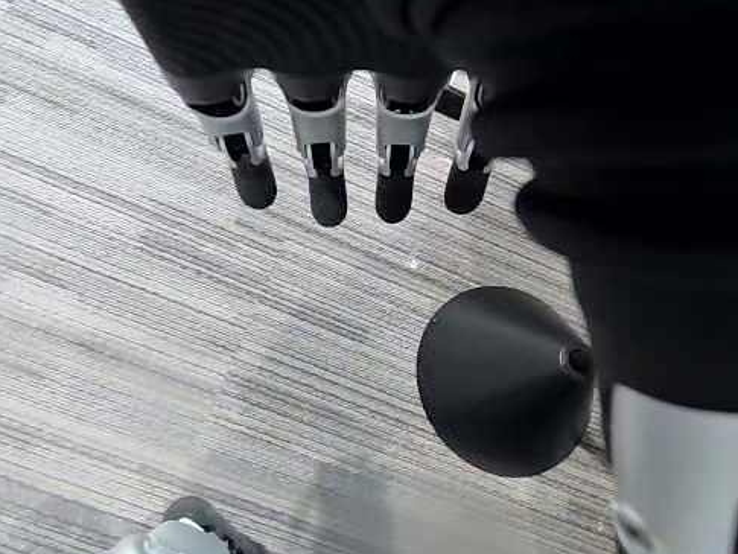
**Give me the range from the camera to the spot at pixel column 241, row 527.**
Roughly 46.1 centimeters.

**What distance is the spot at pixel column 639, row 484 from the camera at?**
Maybe 8.3 centimeters.

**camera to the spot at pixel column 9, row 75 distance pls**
I'd estimate 52.9 centimeters.

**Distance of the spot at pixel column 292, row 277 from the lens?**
Estimated at 54.3 centimeters.

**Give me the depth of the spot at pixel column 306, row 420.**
Looks like 50.3 centimeters.

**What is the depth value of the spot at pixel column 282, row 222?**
About 55.7 centimeters.

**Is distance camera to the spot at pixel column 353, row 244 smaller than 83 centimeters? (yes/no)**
yes

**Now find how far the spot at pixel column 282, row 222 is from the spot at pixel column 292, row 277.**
Around 6.8 centimeters.

